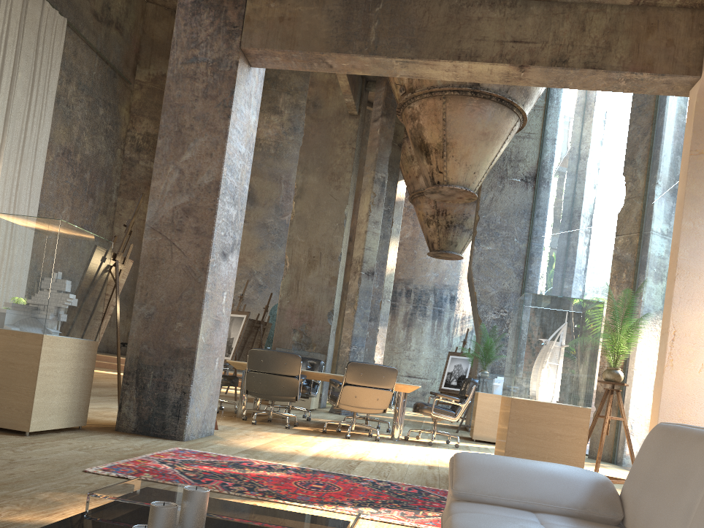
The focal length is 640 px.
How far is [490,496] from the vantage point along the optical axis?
2052 millimetres

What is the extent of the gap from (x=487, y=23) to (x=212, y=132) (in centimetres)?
239

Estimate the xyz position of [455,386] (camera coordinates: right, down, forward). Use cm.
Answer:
(229, 270, 1397)

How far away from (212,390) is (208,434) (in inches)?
16.4

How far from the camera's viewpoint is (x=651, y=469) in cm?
195

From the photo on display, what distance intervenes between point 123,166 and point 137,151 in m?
0.65

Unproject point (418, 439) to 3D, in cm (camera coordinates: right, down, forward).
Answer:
(88, 228, 818)

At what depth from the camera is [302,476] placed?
4.17m

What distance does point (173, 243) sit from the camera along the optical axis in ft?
17.9

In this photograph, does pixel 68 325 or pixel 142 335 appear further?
pixel 68 325

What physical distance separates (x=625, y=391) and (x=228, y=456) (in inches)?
776

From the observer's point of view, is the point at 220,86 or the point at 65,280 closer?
the point at 220,86

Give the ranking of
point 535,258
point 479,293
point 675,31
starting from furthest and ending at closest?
point 535,258 → point 479,293 → point 675,31

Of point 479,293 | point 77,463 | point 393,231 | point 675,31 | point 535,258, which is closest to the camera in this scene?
point 77,463

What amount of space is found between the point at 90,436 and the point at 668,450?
13.7 ft

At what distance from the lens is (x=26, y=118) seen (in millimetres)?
15888

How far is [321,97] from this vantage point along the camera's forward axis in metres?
13.0

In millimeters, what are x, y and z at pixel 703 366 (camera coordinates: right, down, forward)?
(2637, 770, 4774)

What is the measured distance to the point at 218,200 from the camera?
17.9ft

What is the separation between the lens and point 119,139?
20.5m

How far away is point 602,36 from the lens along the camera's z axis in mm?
5284

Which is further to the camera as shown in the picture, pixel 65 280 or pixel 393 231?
pixel 65 280

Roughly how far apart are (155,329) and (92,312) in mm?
50924
